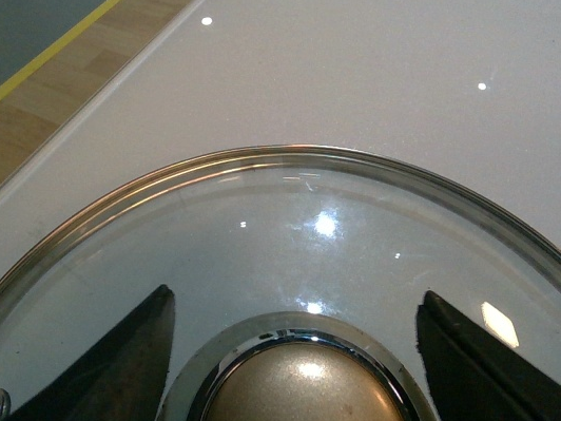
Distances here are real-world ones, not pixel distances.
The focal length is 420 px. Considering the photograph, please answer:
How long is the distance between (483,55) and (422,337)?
0.692 feet

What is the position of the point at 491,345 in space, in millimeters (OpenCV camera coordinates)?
(40, 25, 81)

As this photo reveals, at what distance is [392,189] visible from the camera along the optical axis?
0.188m

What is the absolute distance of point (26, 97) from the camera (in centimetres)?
133.3

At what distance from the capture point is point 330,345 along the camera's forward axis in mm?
86

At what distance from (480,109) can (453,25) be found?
0.075m

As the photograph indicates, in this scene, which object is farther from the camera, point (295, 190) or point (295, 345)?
point (295, 190)

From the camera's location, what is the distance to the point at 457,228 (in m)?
0.175

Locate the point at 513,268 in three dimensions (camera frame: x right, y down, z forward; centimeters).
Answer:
(8.8, 2.2, 16.4)

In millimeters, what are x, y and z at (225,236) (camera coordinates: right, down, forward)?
(-23, 11, 175)

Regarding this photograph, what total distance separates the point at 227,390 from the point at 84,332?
9.3cm

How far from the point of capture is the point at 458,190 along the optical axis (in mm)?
175

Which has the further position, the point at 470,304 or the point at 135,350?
the point at 470,304

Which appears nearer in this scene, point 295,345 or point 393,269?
point 295,345

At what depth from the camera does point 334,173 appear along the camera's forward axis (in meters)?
0.192

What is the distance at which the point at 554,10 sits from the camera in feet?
0.912

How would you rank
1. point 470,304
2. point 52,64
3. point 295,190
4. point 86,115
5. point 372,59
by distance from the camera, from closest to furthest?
point 470,304 → point 295,190 → point 86,115 → point 372,59 → point 52,64

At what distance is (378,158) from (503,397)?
0.128m

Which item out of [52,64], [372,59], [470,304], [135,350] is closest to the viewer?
[135,350]

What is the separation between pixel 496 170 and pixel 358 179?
0.218 ft

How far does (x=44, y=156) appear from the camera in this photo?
0.660ft

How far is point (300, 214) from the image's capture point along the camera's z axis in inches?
7.17

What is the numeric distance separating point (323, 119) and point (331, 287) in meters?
0.093
